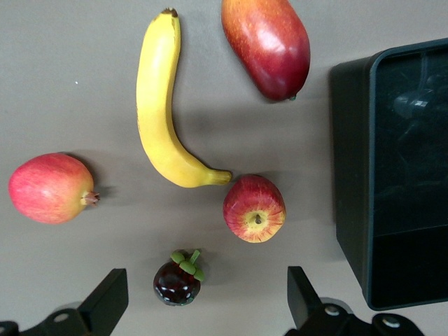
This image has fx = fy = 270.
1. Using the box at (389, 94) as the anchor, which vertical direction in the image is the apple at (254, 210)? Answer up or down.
Down
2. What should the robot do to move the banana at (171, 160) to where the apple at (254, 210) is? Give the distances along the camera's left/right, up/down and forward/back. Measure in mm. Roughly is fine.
Right 88 mm, down 52 mm, back 10 mm
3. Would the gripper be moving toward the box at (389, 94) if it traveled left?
No
